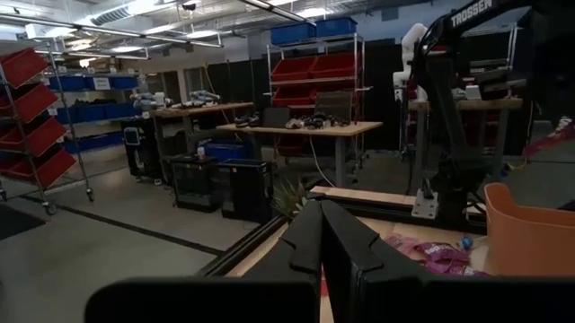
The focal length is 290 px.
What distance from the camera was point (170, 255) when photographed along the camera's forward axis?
2189 mm

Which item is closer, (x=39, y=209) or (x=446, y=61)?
(x=446, y=61)

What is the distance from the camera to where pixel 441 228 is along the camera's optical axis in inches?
25.18

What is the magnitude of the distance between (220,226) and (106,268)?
2.966ft

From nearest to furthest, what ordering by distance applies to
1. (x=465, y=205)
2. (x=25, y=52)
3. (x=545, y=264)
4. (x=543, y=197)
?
(x=545, y=264), (x=465, y=205), (x=543, y=197), (x=25, y=52)

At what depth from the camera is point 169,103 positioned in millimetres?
3776

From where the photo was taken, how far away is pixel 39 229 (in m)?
2.759

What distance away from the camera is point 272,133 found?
293.6 centimetres

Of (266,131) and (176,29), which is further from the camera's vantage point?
(176,29)

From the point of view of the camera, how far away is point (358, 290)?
2.41 inches

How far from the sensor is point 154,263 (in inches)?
82.92

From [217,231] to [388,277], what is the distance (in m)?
2.608

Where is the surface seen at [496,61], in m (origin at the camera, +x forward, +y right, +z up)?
(3.084, 2.222, 1.101)

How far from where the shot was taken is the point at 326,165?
11.265 feet

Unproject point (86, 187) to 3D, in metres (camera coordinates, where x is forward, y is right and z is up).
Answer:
(3.415, -2.401, -0.274)

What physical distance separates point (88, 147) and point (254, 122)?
99.80 inches

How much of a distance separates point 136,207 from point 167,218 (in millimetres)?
573

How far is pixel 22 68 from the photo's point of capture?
2866 mm

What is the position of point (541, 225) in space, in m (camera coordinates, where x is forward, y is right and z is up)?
(0.400, 0.351, -0.086)

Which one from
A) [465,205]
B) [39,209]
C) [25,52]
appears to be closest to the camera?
[465,205]

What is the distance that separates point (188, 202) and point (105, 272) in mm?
1122

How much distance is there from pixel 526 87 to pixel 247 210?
8.021ft

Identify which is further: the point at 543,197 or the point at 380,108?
the point at 380,108
